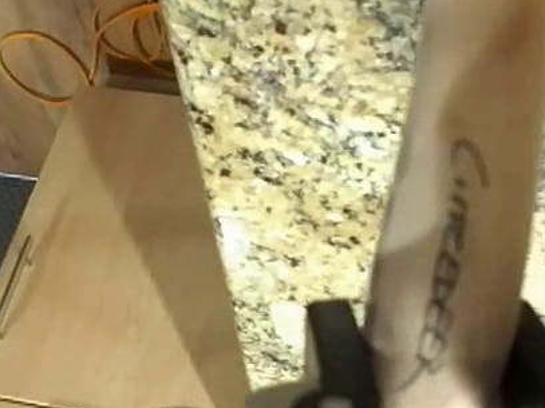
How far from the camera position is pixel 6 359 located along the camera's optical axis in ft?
4.765

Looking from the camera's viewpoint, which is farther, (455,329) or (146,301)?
(146,301)

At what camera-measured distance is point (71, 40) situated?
184.4cm

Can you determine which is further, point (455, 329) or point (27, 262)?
point (27, 262)

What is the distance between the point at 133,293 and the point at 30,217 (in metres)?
0.245

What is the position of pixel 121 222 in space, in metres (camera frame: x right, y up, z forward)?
(-0.247, -0.032, 1.598)

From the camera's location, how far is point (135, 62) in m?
1.839

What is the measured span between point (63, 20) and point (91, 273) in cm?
52.3

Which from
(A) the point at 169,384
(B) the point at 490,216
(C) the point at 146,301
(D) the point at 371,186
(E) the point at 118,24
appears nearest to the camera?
(B) the point at 490,216

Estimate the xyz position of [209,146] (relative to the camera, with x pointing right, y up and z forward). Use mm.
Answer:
(-32, 29, 505)

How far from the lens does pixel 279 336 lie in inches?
26.40

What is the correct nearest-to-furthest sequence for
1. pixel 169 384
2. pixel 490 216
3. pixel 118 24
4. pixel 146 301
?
pixel 490 216 → pixel 169 384 → pixel 146 301 → pixel 118 24

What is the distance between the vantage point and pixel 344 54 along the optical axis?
0.428 metres

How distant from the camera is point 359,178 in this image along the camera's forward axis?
501 mm

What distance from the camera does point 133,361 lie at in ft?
4.709

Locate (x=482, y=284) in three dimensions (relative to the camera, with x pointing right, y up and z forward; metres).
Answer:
(0.031, -0.012, 0.145)

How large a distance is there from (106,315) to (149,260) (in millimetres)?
117

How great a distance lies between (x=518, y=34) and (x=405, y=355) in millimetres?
50

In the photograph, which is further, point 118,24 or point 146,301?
point 118,24

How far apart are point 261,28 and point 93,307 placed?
1.132 metres

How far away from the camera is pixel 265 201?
0.536 meters

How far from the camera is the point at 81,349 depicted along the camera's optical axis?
145.4 centimetres

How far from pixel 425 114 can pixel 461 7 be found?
0.052 feet
